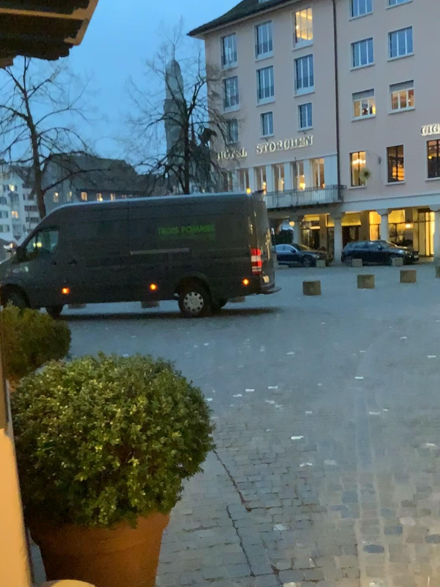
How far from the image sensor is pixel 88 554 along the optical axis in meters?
2.25

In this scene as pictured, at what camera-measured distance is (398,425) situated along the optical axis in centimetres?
483

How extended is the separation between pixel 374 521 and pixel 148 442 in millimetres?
1585

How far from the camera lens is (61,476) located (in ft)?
6.94

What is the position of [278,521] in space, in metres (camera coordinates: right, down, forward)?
(0.30, 1.18, 3.31)

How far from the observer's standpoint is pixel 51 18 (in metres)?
4.23

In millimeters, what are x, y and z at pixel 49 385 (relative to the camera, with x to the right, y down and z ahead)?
(-603, 327, 2275)

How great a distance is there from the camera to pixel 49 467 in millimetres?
2123

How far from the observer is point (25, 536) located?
1956 millimetres

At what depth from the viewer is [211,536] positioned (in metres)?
3.19

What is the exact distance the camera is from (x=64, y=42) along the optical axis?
4494 millimetres

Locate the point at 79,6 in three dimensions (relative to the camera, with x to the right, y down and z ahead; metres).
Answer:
(-0.88, -1.79, 4.01)

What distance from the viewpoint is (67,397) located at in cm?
222
